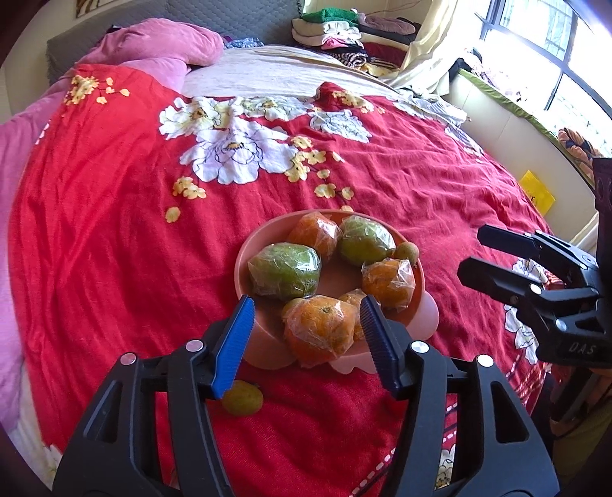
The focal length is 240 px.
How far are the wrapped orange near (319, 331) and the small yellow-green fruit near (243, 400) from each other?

66 millimetres

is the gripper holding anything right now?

No, the jaws are empty.

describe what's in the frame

A black gripper with blue inner pads reaches toward a pink bowl of plastic-wrapped orange and green fruit on a red floral bedspread, with another black gripper at the right and folded clothes near a window behind.

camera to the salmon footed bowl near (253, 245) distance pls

189 millimetres

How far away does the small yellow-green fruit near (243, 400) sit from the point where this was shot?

118 millimetres

